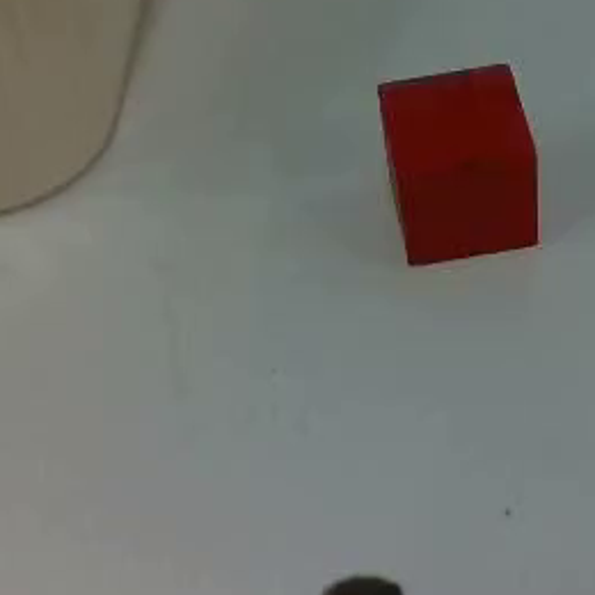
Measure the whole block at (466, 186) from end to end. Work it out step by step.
Physical size ≈ 6.6 cm
Opposite edges: (448, 74), (478, 255)
Size in the image = √((478 - 448)² + (255 - 74)²) = 183 px
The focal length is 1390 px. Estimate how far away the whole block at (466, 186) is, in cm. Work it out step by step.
Depth = focal length × physical size / size in the image = 1390 × 6.6 / 183 = 50.1 cm
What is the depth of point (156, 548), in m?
0.435
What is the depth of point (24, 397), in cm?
47.7
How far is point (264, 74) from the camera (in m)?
0.581
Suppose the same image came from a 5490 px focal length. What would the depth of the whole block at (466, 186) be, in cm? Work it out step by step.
Depth = focal length × physical size / size in the image = 5490 × 6.6 / 183 = 198.0 cm
